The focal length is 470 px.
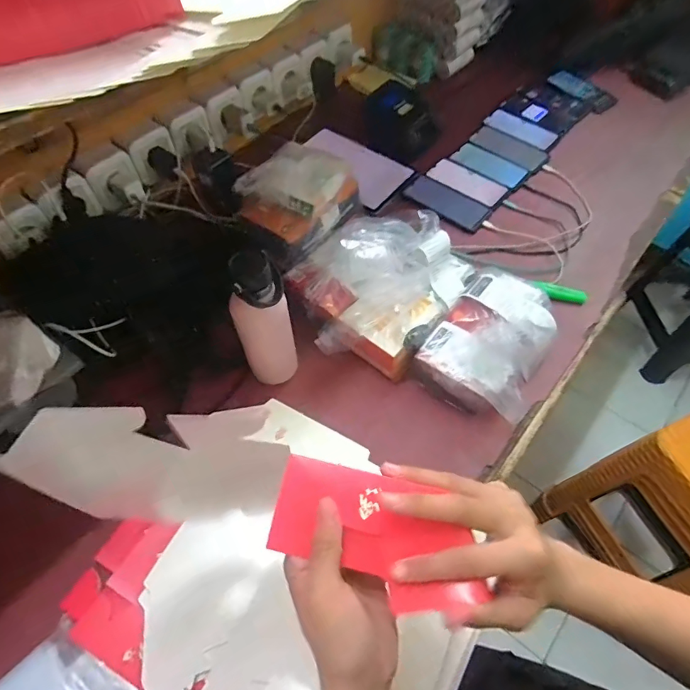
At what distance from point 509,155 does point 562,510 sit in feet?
2.873

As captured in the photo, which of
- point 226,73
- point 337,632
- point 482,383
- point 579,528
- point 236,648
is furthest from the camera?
point 579,528

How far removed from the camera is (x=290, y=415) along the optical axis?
2.219 feet

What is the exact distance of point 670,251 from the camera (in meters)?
1.684

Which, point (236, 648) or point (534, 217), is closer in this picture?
point (236, 648)

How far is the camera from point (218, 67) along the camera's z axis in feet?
2.939

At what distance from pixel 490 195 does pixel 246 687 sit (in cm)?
88.8

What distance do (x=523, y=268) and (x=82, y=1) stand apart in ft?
2.388

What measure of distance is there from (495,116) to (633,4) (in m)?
0.421

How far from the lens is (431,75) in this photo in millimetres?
1184

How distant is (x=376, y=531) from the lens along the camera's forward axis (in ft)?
0.885

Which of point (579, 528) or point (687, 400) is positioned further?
point (687, 400)

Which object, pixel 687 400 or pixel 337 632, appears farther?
pixel 687 400

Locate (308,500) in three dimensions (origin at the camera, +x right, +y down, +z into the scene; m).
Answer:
(-0.022, 0.093, 0.275)

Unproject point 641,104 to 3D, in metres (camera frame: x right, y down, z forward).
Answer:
(0.709, -0.572, 1.131)

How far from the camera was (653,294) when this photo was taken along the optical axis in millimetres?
1637

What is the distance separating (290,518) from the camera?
0.271 m

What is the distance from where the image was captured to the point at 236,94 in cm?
89.1

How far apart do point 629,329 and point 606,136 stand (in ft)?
2.516

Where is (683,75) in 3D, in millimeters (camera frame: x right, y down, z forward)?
(785, -621, 1097)

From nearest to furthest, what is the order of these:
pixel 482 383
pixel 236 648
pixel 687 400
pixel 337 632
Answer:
pixel 337 632
pixel 236 648
pixel 482 383
pixel 687 400

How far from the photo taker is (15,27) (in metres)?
0.357

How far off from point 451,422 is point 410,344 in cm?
13.0
